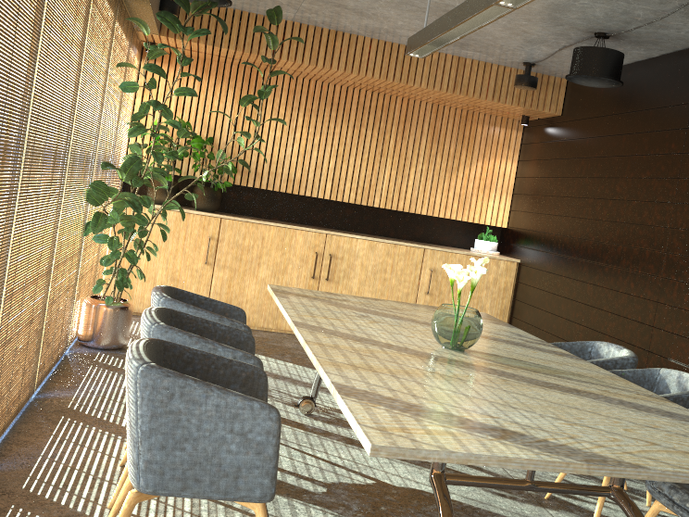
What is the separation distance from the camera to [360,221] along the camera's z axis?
10.6 metres

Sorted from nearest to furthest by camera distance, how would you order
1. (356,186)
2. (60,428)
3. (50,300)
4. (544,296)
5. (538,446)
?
(538,446)
(60,428)
(50,300)
(544,296)
(356,186)

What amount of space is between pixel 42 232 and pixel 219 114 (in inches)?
202

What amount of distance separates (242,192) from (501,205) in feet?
11.1

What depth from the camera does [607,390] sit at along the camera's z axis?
161 inches

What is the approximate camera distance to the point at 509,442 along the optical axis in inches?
112

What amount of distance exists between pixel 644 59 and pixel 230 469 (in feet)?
20.8

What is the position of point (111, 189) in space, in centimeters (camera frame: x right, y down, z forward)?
(-225, -67, 810)

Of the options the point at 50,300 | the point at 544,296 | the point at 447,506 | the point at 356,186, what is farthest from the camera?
the point at 356,186

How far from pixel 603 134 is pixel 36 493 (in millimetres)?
6503

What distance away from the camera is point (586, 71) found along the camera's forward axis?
701cm

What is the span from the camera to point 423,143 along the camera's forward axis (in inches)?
412

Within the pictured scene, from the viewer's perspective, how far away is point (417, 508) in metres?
4.71

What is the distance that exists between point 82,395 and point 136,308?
11.5 feet

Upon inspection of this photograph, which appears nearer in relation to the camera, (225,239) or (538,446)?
(538,446)

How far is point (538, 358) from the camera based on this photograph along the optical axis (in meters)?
4.81

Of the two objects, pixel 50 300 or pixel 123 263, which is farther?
pixel 123 263

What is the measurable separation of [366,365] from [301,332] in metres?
0.73

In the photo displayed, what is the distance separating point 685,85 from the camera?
707cm

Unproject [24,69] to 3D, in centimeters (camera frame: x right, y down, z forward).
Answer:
(-150, -89, 393)

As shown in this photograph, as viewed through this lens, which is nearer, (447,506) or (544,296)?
(447,506)

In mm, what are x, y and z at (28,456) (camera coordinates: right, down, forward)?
(-1735, 1086, 4665)

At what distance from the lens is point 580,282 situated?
854 centimetres
